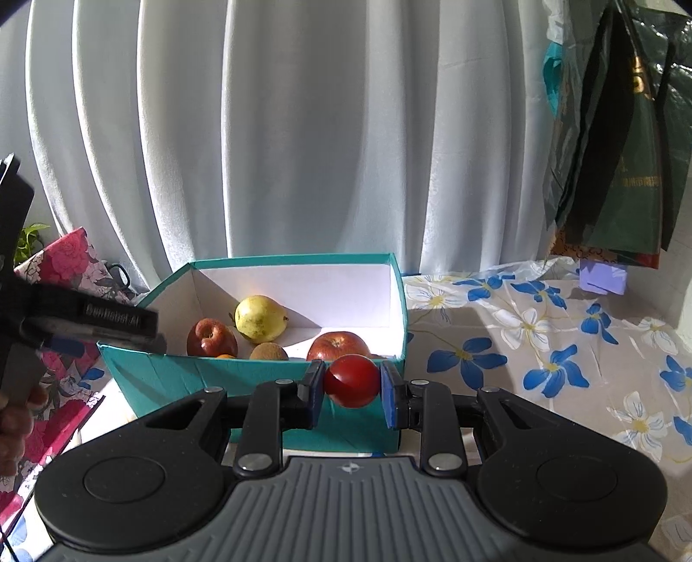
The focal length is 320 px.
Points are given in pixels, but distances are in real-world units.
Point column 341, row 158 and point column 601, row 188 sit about 39 cm from each other.
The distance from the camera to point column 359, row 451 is 26 cm.
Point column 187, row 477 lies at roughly 5 cm from the camera.
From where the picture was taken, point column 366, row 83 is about 43 cm away.
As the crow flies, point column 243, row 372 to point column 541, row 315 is 42 cm.
